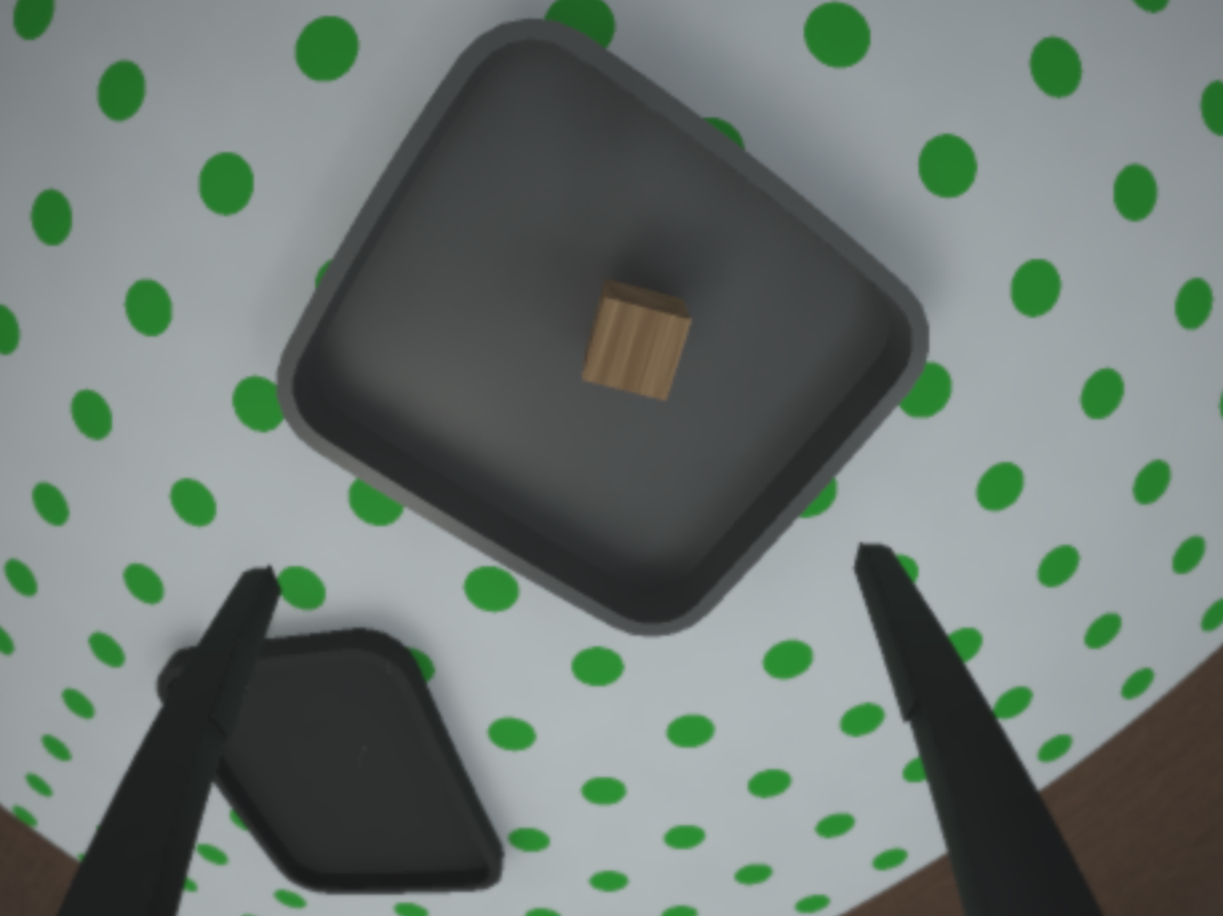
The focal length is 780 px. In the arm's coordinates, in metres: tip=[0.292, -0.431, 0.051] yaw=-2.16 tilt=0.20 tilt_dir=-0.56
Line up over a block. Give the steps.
Block: pixel (636, 340)
Spot straight below the gripper: (582, 339)
Error right in the picture: about 0.016 m
Error up in the picture: about 0.006 m
Picture right, in the arm's axes = (cos(yaw), sin(yaw)) = (cos(-2.16), sin(-2.16)) = (-0.556, -0.831)
Picture up, in the arm's axes = (-sin(yaw), cos(yaw)) = (0.831, -0.556)
Move = error right * picture right + error up * picture up = 0.016 * (-0.556, -0.831) + 0.006 * (0.831, -0.556) = (-0.004, -0.017) m
New position = tip + move = (0.292, -0.431) + (-0.004, -0.017) = (0.288, -0.448) m
Length of the move = sqrt((-0.004)^2 + (-0.017)^2) = 0.017 m
Lined up to begin with (within 0.02 m)? 0.017 < 0.02, so yes
